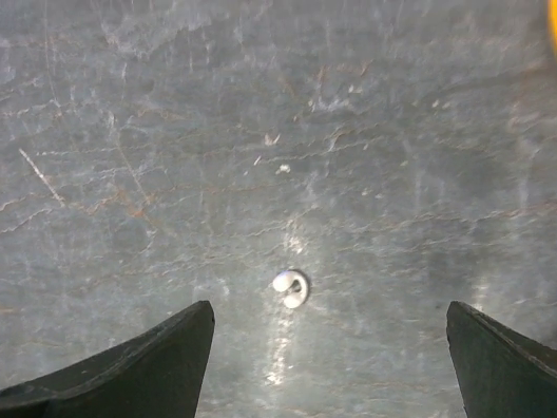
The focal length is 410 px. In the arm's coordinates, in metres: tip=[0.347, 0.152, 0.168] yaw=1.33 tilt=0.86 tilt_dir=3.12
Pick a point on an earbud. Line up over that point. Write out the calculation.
Earbud: at (292, 282)
Where the gripper would land: (383, 275)
Offset right in the image ≈ -0.066 m
Offset up in the image ≈ -0.005 m
Image right, in the arm's axes = (cos(yaw), sin(yaw)) = (cos(1.33), sin(1.33)) = (0.238, 0.971)
Image up, in the arm's axes = (-sin(yaw), cos(yaw)) = (-0.971, 0.238)
Move = offset right * image right + offset up * image up = -0.066 * (0.238, 0.971) + (-0.005) * (-0.971, 0.238) = (-0.011, -0.065) m
Goal = tip + move = (0.347, 0.152) + (-0.011, -0.065) = (0.336, 0.087) m
Distance to move = sqrt((-0.011)^2 + (-0.065)^2) = 0.066 m
Lined up already (within 0.02 m)? 0.066 >= 0.02, so no
